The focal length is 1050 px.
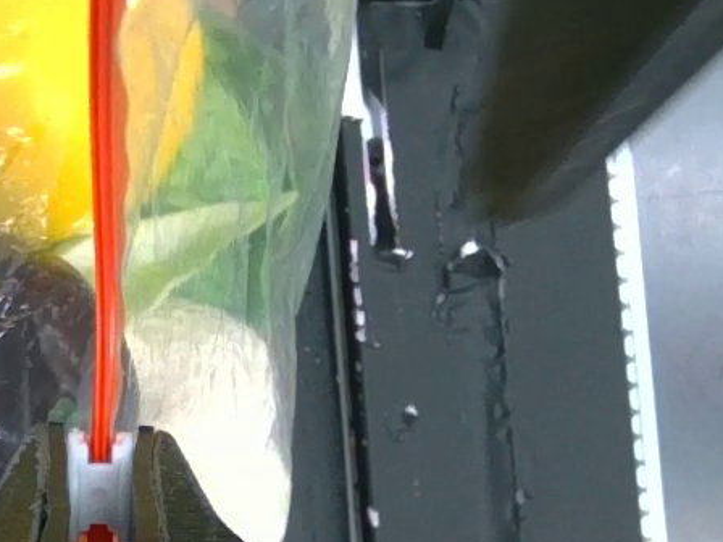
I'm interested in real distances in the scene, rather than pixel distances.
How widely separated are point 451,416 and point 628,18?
0.33m

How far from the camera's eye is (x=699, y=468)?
0.48m

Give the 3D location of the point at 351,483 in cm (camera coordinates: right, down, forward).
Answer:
(-0.6, 8.4, 41.9)

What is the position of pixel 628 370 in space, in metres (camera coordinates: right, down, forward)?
(0.106, 0.042, 0.469)

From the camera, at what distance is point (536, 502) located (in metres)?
0.44

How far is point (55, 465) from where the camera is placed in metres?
0.12

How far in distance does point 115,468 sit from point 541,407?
1.114ft

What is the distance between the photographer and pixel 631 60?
4.59 inches

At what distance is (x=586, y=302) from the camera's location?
1.523ft

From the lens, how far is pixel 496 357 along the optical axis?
1.463ft

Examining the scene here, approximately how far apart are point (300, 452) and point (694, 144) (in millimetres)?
220

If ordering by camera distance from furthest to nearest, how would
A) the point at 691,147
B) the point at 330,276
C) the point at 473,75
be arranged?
1. the point at 691,147
2. the point at 473,75
3. the point at 330,276

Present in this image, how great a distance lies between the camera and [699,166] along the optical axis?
0.50 m

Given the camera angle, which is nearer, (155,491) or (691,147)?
(155,491)

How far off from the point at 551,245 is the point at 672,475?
10.8 centimetres

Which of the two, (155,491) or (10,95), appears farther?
(10,95)

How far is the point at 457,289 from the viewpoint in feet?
1.45
